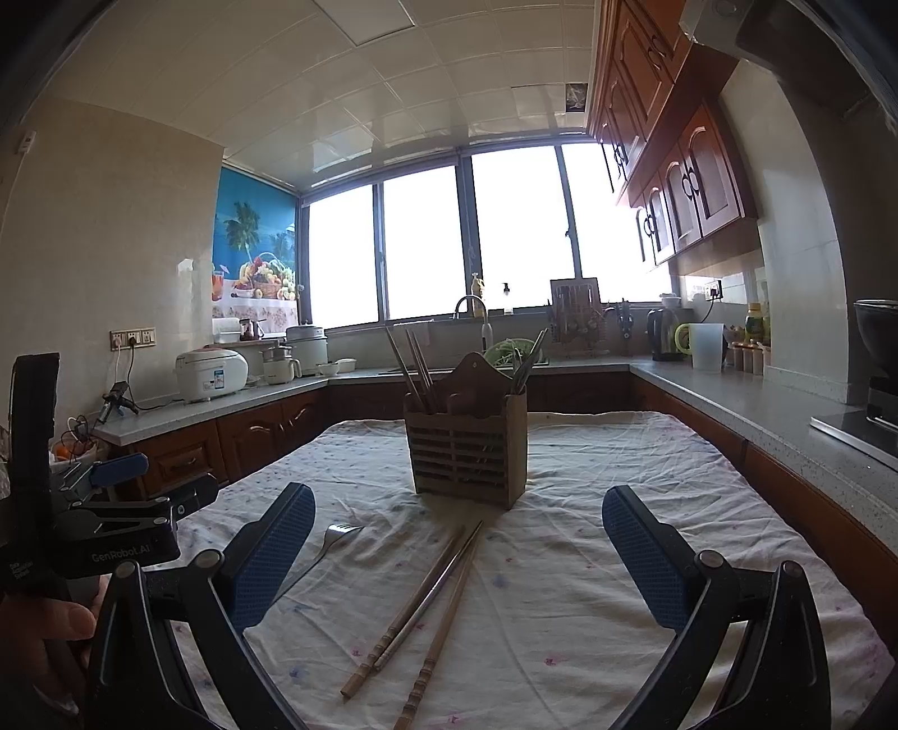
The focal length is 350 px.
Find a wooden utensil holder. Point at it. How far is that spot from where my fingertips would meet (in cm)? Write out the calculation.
Where the fingertips would meet: at (459, 480), depth ≈ 12.9 cm
Wooden utensil holder: at (469, 457), depth ≈ 41.6 cm
Forward = object depth − fingertip depth = 41.6 − 12.9 = 28.7 cm
Right of the fingertips ≈ 1.5 cm
Down from the fingertips ≈ 5.2 cm
Straight-line distance = √(forward² + right² + down²) = √(28.7² + 1.5² + 5.2²) = 29.2 cm
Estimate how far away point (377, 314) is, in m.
2.38
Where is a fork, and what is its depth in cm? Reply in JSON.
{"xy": [335, 533], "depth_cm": 33.8}
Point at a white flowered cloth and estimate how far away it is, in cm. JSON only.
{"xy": [556, 639], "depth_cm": 18.7}
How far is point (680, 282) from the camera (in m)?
1.79
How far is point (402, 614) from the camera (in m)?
0.23
